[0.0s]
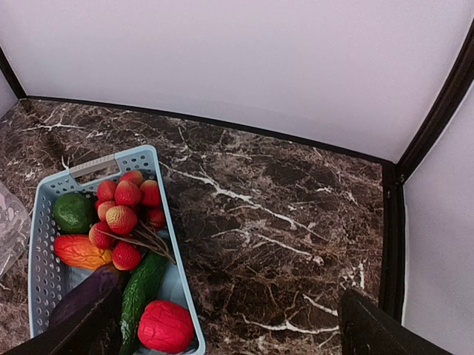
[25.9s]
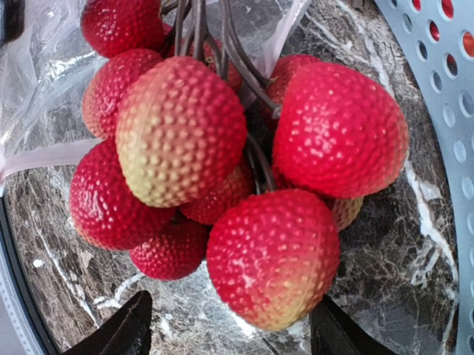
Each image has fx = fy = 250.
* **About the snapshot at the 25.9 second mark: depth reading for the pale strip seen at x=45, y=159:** 18.7 cm
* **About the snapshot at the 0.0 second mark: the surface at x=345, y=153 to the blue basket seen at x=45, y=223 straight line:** 54.0 cm
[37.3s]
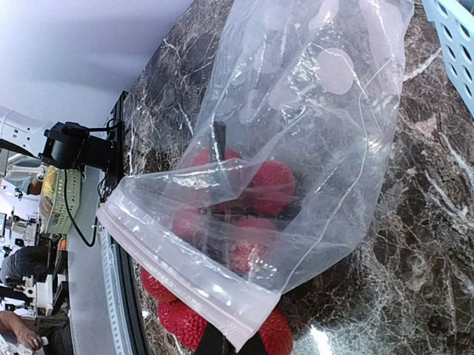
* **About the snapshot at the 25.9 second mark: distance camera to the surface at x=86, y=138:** 16.7 cm
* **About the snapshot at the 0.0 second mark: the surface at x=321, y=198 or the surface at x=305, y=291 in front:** the surface at x=305, y=291
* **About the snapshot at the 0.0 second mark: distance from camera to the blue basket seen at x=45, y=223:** 31.1 cm
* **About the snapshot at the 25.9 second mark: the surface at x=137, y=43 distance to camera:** 8.9 cm
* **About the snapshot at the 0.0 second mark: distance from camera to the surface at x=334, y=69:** 36.3 cm
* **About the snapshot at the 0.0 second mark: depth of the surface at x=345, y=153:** 46.0 cm
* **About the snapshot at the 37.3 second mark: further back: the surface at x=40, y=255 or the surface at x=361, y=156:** the surface at x=40, y=255
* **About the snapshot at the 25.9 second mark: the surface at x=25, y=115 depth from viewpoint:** 20.9 cm
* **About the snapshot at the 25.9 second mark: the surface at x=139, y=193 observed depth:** 6.7 cm
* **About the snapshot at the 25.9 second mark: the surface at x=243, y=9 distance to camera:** 12.9 cm
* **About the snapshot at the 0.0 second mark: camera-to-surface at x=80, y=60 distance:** 50.9 cm
